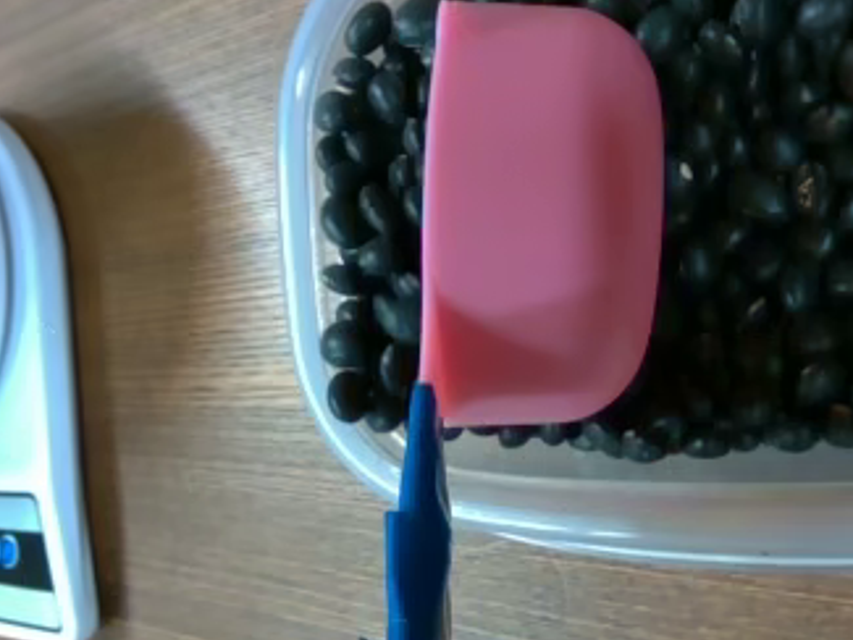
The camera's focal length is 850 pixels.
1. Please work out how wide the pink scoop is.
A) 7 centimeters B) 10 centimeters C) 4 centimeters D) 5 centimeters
C
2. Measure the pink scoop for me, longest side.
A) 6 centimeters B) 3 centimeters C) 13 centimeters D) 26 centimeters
A
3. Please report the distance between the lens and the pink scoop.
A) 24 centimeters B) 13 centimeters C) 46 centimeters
B
